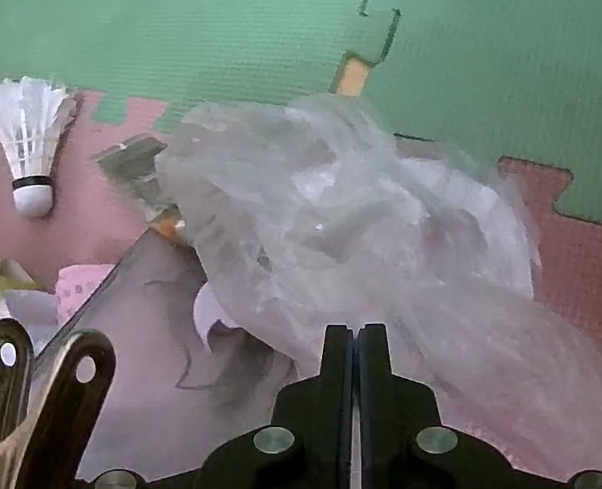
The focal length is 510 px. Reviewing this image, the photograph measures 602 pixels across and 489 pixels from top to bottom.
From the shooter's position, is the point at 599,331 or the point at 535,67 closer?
the point at 599,331

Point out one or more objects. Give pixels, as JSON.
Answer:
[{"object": "crumpled clear plastic bag", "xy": [359, 216]}]

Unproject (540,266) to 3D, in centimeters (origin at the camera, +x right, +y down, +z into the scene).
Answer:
(10.0, 1.0, 19.7)

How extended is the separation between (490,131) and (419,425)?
171 mm

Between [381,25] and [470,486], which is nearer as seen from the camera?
[470,486]

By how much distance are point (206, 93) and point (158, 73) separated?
1.74 inches

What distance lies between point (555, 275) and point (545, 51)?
11.1 cm

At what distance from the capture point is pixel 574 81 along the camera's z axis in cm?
20.7

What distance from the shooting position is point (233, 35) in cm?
28.2

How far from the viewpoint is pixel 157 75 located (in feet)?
0.970

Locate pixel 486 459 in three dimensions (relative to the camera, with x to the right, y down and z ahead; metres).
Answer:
(0.029, 0.035, 0.072)

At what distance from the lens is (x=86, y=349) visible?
0.231ft

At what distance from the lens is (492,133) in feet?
0.711

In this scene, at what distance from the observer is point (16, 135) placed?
0.276 metres

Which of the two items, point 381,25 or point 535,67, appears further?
point 381,25

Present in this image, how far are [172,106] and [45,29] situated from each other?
0.187m

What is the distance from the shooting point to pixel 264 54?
0.270 m

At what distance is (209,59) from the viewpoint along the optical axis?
0.283 meters
